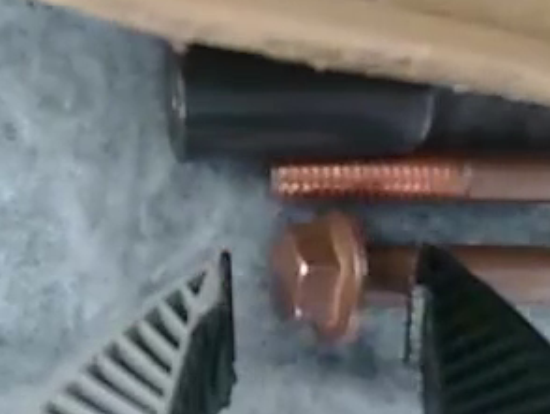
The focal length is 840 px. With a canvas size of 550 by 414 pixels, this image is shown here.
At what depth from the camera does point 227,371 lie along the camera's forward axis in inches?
4.75

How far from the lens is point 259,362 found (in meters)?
0.137

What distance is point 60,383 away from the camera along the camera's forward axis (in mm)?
100

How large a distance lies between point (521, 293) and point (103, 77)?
0.074m

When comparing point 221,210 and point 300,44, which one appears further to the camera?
point 221,210

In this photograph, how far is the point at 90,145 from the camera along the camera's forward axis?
122mm

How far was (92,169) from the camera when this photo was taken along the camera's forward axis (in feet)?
0.404

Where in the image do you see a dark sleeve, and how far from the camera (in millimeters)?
(294, 105), 109 millimeters

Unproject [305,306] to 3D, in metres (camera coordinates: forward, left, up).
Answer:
(0.122, -0.004, -0.014)

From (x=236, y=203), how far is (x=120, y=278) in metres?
0.021

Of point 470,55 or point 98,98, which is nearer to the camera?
point 470,55

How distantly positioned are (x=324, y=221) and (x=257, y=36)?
0.049m

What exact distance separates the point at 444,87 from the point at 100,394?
0.227 ft

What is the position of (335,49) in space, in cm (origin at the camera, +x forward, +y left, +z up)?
(8.3, -0.6, 1.6)

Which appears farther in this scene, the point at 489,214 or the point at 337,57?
the point at 489,214

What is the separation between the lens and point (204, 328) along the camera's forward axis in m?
0.113

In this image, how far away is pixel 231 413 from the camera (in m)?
0.139

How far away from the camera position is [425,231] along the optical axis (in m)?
0.138

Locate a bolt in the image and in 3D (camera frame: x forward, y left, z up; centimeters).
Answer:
[532,276], at (13.6, -4.2, -1.1)
